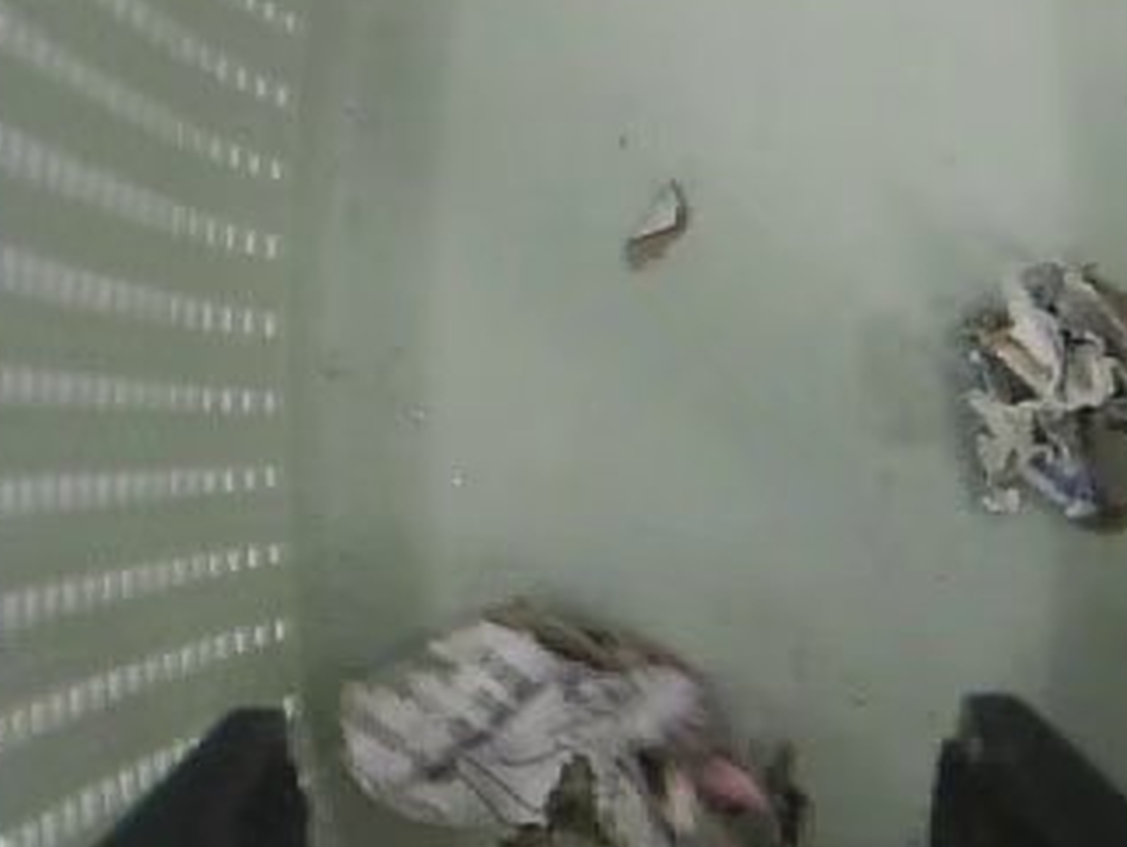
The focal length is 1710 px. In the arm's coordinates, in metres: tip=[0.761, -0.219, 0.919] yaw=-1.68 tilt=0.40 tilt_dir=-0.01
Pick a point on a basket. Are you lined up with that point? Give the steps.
Basket: at (131, 320)
Spot straight below the gripper: (628, 546)
Offset right in the image ≈ -0.057 m
Offset up in the image ≈ 0.032 m
Image right, in the arm's axes = (cos(yaw), sin(yaw)) = (cos(-1.68), sin(-1.68)) = (-0.109, -0.994)
Image up, in the arm's axes = (-sin(yaw), cos(yaw)) = (0.994, -0.109)
Move = offset right · image right + offset up · image up = -0.057 · (-0.109, -0.994) + 0.032 · (0.994, -0.109) = (0.038, 0.053) m
Target = tip + move = (0.761, -0.219) + (0.038, 0.053) = (0.799, -0.166) m
Distance to move = √(0.038² + 0.053²) = 0.065 m
Lined up (within 0.02 m)? 0.065 ≥ 0.02, so no
